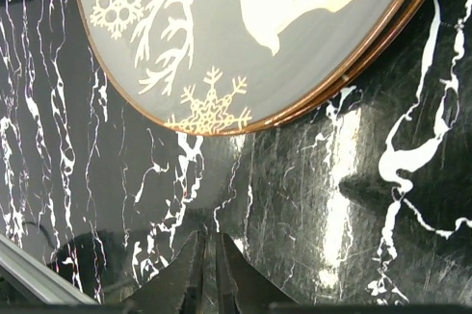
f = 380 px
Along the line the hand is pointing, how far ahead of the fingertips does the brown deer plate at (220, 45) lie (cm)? 9.0 cm
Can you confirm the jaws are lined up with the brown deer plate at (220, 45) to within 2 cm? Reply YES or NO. NO
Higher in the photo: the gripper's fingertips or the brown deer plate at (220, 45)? the brown deer plate at (220, 45)
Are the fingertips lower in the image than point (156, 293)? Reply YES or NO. NO
